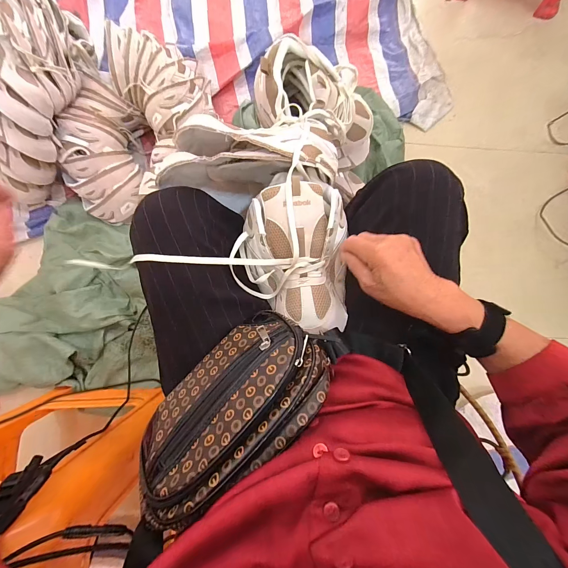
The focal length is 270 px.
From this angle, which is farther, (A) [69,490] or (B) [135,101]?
(B) [135,101]

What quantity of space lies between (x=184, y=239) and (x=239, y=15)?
1.01 metres

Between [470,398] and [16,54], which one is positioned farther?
[16,54]

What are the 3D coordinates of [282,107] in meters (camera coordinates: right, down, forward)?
(-0.003, -0.292, 0.453)

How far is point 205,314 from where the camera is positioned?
1.174 ft

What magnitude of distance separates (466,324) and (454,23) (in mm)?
1359

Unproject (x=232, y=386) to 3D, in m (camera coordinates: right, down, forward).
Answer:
(-0.052, 0.103, 0.274)

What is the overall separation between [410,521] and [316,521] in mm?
64

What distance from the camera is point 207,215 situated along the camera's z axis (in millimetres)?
377

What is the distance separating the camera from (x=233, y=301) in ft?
1.23

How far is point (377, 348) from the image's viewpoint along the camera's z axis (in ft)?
1.19

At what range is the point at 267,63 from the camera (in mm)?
412

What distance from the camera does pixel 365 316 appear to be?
394 millimetres

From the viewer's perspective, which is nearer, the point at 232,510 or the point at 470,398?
the point at 232,510

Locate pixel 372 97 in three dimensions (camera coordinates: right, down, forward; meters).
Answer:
(0.281, -0.590, 0.864)

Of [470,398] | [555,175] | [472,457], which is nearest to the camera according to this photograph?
[472,457]

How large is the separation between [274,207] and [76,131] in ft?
1.96

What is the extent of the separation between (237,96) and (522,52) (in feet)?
3.52

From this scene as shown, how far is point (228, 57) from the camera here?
84.6cm

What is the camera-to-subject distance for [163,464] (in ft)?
0.86

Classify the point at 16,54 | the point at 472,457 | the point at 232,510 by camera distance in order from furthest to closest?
the point at 16,54 > the point at 472,457 > the point at 232,510

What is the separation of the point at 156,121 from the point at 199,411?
2.382ft

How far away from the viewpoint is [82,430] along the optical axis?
73.7 centimetres
